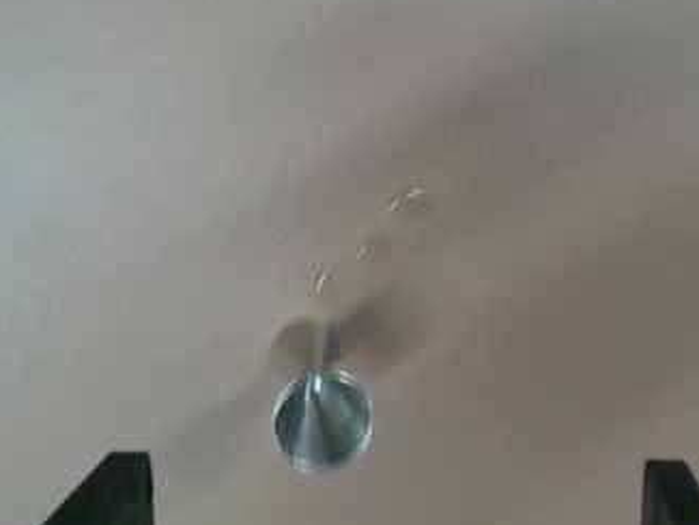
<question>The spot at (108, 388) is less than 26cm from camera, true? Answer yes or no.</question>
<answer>No.</answer>
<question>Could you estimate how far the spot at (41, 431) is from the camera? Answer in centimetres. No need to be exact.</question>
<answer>It's roughly 52cm from the lens.</answer>
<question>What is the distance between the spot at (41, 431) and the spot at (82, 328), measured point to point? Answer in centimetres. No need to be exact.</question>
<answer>That's roughly 6cm.</answer>
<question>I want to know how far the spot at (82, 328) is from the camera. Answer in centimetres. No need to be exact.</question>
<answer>That's 51cm.</answer>
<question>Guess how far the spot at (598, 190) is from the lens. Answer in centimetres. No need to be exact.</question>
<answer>Depth: 53cm.</answer>
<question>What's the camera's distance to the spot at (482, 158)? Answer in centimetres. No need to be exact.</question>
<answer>I'd say 52cm.</answer>
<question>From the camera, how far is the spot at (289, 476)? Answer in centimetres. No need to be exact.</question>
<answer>54cm or so.</answer>
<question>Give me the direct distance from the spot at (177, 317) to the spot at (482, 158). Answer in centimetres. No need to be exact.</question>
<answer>The distance is about 21cm.</answer>
